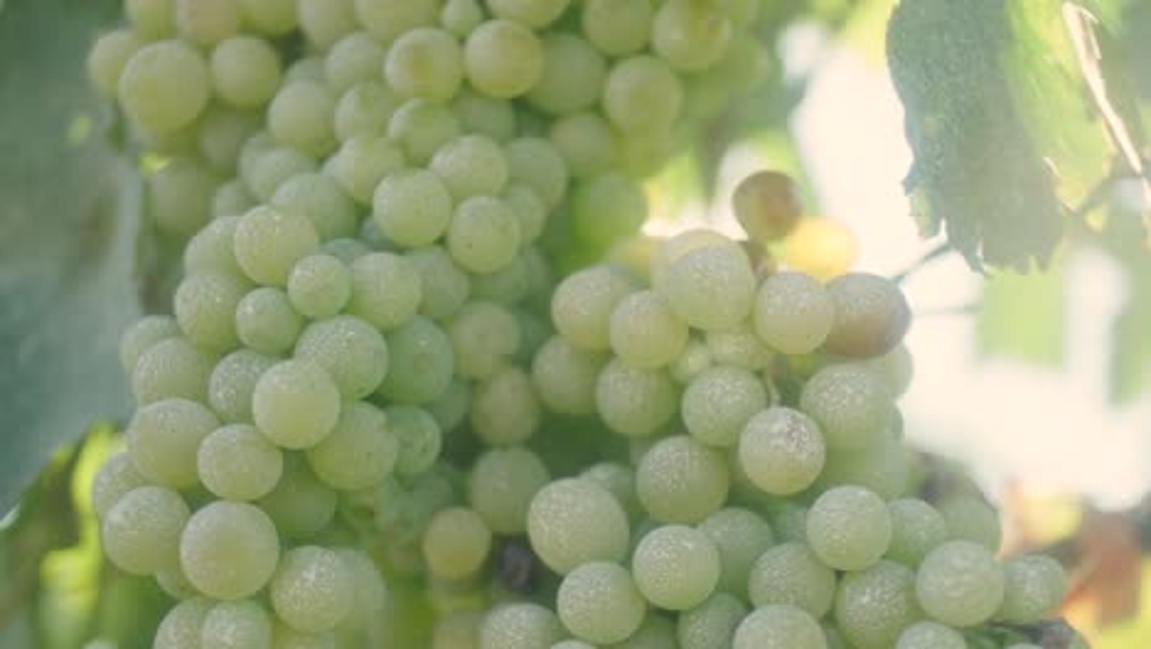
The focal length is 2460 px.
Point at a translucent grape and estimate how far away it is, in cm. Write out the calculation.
Pixel: (229, 549)
Edge pixels: (188, 576), (271, 522)
Apparent size = √((271 - 188)² + (576 - 522)²) = 99 px
Real size ≈ 1.5 cm
Depth = focal length × real size / apparent size = 2460 × 1.5 / 99 = 37.3 cm
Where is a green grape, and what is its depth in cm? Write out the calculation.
Pixel: (709, 286)
Edge pixels: (657, 286), (753, 286)
Apparent size = 753 - 657 = 96 px
Real size ≈ 1.5 cm
Depth = focal length × real size / apparent size = 2460 × 1.5 / 96 = 38.4 cm
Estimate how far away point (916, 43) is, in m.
0.389
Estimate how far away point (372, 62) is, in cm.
43.0
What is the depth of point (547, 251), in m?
0.443
